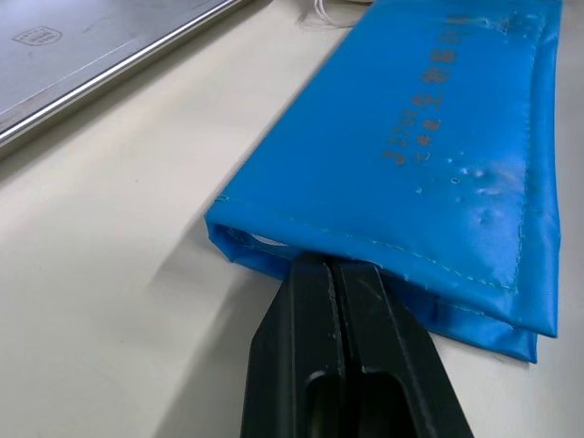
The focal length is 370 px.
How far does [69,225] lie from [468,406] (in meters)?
0.128

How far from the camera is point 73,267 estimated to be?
11.2 centimetres

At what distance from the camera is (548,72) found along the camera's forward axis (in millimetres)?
138

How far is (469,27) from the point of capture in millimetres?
155

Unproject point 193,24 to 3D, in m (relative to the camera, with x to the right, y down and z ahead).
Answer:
(-0.055, -0.108, 0.205)

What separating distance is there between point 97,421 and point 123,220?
0.201 feet

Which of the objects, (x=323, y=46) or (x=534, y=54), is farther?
(x=323, y=46)

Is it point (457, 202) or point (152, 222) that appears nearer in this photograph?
point (457, 202)

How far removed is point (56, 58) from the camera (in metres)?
0.199

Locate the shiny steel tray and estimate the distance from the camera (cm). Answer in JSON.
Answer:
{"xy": [81, 51], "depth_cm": 20.5}

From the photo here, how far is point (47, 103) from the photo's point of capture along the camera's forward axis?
148 mm

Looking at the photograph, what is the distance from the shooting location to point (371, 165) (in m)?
0.103

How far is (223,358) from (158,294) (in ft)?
0.091

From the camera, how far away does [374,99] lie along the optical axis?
0.124 m

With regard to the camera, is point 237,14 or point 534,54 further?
point 237,14

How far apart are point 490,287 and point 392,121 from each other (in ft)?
0.196

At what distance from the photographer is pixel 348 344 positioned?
0.061m

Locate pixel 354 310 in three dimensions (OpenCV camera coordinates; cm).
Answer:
(1.1, 1.6, 6.6)
